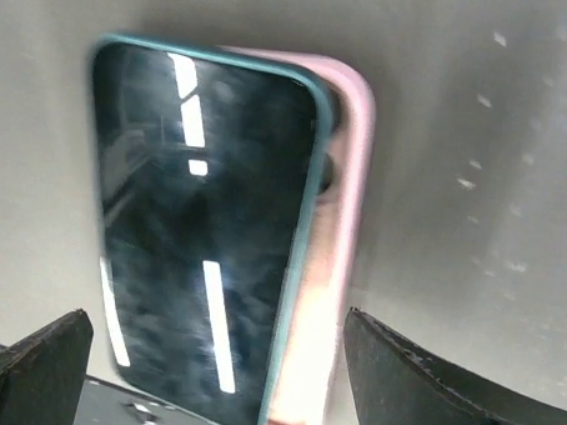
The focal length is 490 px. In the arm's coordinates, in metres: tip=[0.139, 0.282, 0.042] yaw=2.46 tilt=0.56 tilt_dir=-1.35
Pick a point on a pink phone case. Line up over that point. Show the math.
Pink phone case: at (295, 423)
Going straight down, the gripper lands at: (236, 298)
Offset right in the image ≈ 0.019 m
Offset up in the image ≈ -0.074 m
Image right, in the arm's axes = (cos(yaw), sin(yaw)) = (cos(2.46), sin(2.46)) = (-0.777, 0.630)
Image up, in the arm's axes = (-sin(yaw), cos(yaw)) = (-0.630, -0.777)
Move = offset right × image right + offset up × image up = 0.019 × (-0.777, 0.630) + (-0.074) × (-0.630, -0.777) = (0.032, 0.069) m
New position = tip + move = (0.139, 0.282) + (0.032, 0.069) = (0.171, 0.351) m
Length of the move = √(0.032² + 0.069²) = 0.076 m
Already lined up (within 0.02 m)? 0.076 ≥ 0.02, so no
